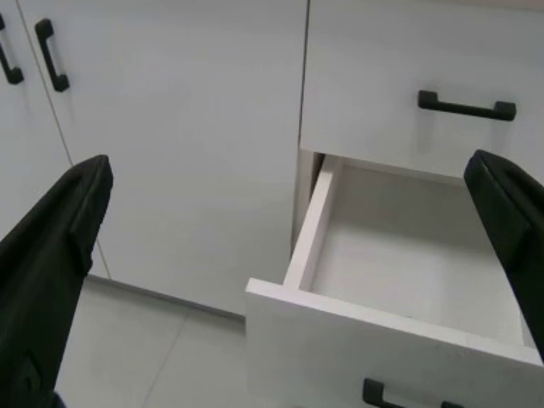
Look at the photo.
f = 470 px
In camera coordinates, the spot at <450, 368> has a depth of 43.8 cm.
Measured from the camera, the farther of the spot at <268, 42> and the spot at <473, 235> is the spot at <473, 235>.
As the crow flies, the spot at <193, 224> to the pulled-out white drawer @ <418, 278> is 36.6 cm.
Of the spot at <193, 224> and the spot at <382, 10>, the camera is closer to the spot at <382, 10>.
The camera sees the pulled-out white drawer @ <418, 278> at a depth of 69.1 cm.
